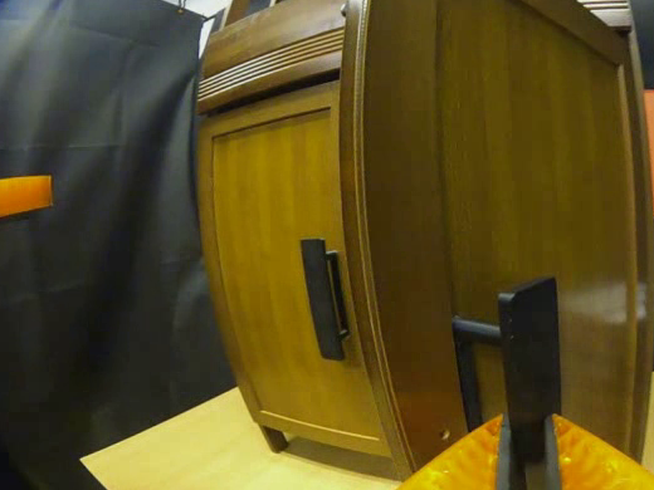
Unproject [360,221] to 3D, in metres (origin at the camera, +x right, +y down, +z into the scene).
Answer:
(0.012, -0.010, 0.148)

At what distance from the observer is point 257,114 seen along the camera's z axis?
524 millimetres

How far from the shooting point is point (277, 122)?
506mm

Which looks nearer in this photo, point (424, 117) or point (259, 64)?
point (424, 117)

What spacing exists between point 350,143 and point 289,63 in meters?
0.392

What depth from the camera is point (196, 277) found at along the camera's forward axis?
1358 mm

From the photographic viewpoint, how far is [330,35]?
434mm

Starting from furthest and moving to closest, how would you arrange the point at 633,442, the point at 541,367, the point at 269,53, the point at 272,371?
the point at 272,371
the point at 269,53
the point at 633,442
the point at 541,367

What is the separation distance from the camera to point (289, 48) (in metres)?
0.472

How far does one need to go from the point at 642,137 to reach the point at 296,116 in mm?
395

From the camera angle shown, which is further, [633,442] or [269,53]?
[269,53]

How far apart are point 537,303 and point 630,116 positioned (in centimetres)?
29.3

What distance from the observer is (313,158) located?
1.568 ft

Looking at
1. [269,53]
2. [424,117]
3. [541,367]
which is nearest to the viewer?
[541,367]

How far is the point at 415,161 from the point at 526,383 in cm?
10.5

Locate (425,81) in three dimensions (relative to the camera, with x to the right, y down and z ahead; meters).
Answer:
(0.036, -0.078, 0.154)

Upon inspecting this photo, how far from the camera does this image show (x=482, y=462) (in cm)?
10.2

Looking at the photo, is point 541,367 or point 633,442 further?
point 633,442

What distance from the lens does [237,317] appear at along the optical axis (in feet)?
2.014

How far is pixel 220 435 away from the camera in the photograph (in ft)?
2.606

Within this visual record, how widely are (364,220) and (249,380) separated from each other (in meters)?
0.590

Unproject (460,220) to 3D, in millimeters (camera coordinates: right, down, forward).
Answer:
(59, -12, 171)

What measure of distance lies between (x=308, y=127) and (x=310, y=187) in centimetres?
8.2
